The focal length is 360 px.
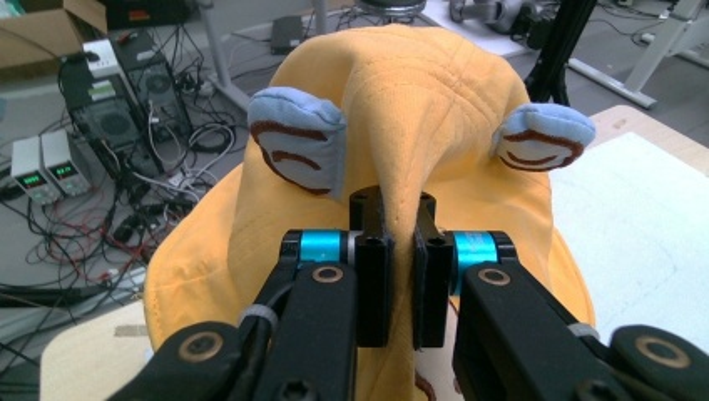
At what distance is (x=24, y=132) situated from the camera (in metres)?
1.567

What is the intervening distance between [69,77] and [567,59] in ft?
5.753

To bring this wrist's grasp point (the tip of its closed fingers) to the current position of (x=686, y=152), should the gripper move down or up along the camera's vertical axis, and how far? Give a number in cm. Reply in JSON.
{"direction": "up", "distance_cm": 8.8}

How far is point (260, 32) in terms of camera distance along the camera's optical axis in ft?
7.345

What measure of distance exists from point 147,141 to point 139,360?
1153 millimetres

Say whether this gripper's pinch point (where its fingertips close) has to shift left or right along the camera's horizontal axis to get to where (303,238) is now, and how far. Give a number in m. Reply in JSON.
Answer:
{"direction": "left", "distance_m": 0.022}

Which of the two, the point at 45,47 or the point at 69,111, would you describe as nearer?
the point at 69,111

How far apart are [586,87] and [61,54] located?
2717 mm

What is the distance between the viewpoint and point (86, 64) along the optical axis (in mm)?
1234

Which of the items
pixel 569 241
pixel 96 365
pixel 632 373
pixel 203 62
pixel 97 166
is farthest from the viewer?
pixel 203 62

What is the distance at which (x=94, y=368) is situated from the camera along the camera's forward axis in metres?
0.364

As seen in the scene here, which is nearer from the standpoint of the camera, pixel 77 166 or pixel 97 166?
pixel 77 166

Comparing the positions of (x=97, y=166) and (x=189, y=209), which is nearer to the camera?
(x=189, y=209)

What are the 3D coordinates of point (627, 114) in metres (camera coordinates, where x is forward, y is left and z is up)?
(0.682, -0.518, 0.164)

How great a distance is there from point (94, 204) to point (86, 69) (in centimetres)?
47.5

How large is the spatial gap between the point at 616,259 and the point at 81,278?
1387 millimetres

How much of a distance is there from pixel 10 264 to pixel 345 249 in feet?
5.162

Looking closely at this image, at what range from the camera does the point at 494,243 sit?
0.084 m

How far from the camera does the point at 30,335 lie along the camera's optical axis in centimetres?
101.6

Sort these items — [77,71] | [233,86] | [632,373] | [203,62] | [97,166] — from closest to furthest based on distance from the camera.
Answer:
[632,373], [77,71], [97,166], [233,86], [203,62]

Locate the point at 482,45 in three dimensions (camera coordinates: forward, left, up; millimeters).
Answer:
(2118, -748, 908)

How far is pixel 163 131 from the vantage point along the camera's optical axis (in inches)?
59.27

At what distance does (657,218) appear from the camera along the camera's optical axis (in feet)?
1.621

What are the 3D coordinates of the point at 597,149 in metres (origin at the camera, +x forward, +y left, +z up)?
(0.587, -0.396, 0.083)

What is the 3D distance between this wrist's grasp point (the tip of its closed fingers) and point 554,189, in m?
0.497

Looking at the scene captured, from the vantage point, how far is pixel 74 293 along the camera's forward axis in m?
1.101

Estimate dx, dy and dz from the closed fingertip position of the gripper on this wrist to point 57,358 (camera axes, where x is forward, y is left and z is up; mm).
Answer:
(257, 315, -155)
